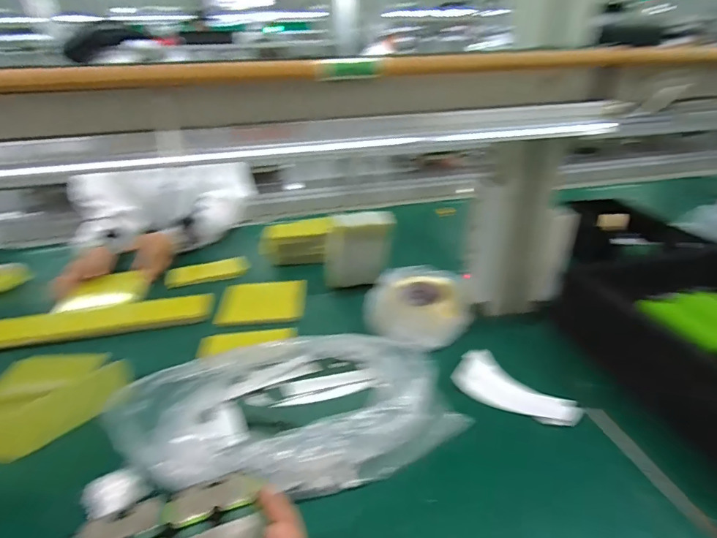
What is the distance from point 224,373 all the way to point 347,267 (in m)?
0.384

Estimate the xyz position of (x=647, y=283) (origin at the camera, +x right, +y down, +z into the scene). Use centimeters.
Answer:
(50.1, 2.6, 71.8)

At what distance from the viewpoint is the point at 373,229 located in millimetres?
863

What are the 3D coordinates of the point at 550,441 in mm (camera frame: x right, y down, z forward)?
(247, 222, 532)

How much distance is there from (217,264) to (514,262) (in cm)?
64.7

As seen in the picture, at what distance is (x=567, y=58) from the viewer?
466 mm

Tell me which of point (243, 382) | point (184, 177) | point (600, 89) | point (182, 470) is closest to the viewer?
point (182, 470)

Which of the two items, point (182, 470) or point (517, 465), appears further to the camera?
point (517, 465)

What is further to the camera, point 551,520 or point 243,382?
point 243,382

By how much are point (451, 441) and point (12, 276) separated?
100.8 centimetres

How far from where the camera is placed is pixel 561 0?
0.528 m

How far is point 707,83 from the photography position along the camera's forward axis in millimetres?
512

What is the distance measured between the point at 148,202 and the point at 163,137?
82.2cm

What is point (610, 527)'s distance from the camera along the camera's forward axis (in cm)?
44.9

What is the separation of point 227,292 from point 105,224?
20.33 inches

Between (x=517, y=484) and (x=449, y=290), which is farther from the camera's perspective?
(x=449, y=290)

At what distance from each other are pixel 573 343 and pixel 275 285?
56.7 cm

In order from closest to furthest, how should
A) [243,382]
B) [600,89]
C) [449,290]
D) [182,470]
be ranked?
[182,470], [600,89], [243,382], [449,290]

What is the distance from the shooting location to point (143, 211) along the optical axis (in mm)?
1137

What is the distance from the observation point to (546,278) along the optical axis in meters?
0.749

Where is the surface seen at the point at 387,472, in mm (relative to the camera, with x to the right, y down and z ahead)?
(35, 248, 503)

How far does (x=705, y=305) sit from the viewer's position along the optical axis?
2.060 ft

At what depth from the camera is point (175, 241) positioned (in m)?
1.026
